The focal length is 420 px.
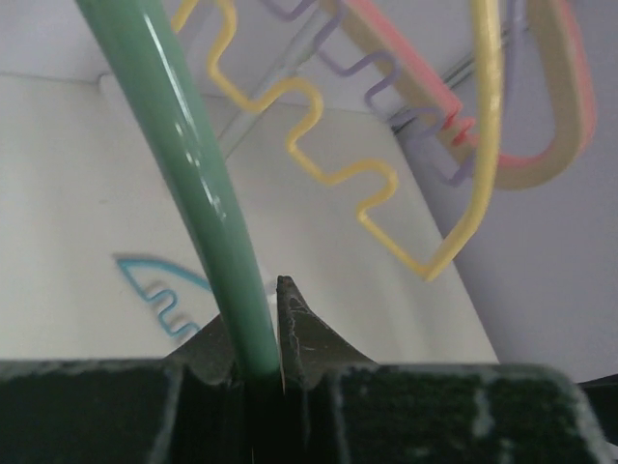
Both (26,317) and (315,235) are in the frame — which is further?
(315,235)

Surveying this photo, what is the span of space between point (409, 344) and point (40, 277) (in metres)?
0.542

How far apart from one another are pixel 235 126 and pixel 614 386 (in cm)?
39.2

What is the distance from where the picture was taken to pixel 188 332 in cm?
47.0

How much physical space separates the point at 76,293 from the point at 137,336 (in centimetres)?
7.9

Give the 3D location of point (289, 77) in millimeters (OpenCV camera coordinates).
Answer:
(-19, -143, 386)

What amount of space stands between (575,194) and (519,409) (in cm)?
84.6

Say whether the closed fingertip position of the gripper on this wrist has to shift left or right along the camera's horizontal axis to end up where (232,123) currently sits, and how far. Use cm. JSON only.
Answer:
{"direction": "left", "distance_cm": 6.9}

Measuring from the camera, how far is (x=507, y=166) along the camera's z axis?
0.306 m

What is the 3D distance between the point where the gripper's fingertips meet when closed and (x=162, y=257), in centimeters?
38.0

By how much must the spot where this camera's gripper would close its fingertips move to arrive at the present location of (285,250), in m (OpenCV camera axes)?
(-0.022, 0.009, 0.465)

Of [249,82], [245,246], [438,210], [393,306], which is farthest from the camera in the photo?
[438,210]

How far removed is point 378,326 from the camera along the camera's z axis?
2.176 feet

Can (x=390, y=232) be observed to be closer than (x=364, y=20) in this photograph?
No

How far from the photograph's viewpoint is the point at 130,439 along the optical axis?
0.029m

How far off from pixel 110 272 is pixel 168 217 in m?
0.104

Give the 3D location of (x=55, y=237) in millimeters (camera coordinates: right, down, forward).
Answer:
(-275, 6, 426)

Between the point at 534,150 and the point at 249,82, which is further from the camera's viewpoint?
the point at 534,150

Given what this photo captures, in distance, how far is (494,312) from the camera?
870 mm

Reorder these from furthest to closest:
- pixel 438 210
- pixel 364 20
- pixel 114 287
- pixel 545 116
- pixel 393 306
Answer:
1. pixel 438 210
2. pixel 545 116
3. pixel 393 306
4. pixel 114 287
5. pixel 364 20

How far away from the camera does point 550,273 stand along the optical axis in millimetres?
791

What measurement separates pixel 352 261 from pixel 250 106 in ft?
1.139

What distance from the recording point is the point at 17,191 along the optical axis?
0.421 metres

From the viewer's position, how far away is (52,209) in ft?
1.430

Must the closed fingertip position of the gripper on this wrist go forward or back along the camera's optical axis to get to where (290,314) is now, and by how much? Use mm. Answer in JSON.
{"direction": "back", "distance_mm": 45}

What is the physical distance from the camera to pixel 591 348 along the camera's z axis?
0.758 m

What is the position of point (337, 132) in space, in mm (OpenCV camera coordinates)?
(53, -193, 816)
